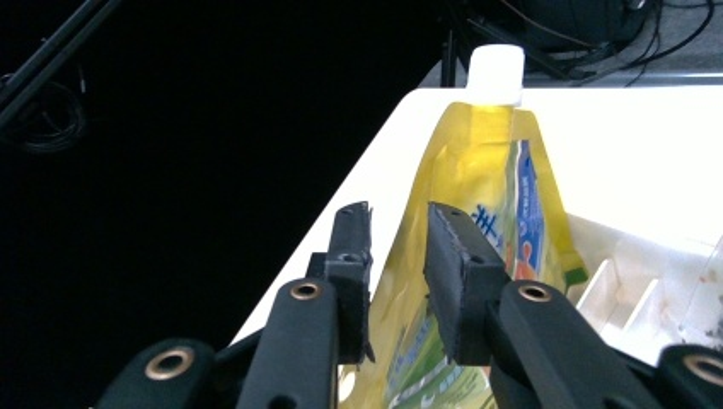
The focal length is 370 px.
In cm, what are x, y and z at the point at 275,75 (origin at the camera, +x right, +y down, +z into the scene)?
(-23.1, -34.7, 99.8)

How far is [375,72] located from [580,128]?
96.8 cm

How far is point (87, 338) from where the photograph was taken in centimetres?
86.9

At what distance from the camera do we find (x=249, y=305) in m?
1.115

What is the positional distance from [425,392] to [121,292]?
98.3cm

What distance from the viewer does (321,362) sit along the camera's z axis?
5.3 cm

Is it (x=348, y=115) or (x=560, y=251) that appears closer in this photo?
(x=560, y=251)

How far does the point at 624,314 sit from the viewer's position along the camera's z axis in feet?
0.713

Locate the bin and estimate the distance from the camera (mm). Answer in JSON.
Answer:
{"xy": [648, 135], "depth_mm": 300}

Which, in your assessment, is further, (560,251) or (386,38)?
(386,38)

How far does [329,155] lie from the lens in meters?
1.173

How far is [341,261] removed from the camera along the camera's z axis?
0.076 m

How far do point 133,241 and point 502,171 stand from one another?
37.62 inches

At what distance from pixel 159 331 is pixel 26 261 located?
336 millimetres

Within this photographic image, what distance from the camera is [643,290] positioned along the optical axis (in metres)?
0.208

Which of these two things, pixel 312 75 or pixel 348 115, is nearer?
pixel 312 75

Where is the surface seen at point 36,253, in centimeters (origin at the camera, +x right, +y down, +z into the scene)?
(-68.3, 10.2, 77.4)

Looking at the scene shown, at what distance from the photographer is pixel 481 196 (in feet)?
0.437
